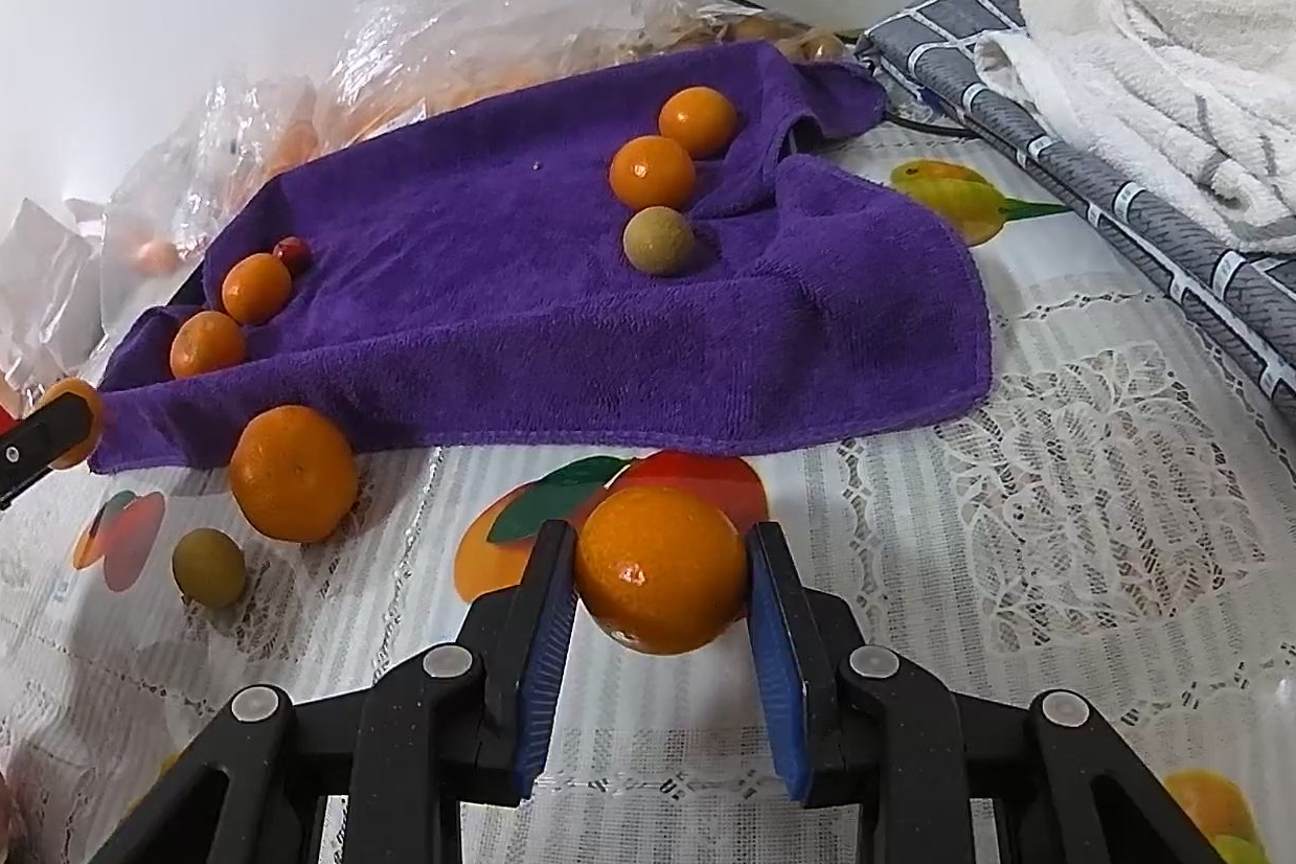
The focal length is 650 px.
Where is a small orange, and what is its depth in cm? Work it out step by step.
Location: (661, 559)
Edges: (574, 570), (746, 570)
Apparent span = 746 - 574 = 172 px
Physical span ≈ 2.9 cm
Distance from the camera = focal length · physical span / apparent span = 650 · 2.9 / 172 = 11.0 cm
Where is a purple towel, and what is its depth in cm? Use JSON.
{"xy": [470, 299], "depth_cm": 24.5}
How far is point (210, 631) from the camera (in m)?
0.17
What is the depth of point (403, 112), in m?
0.36
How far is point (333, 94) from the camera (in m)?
0.37
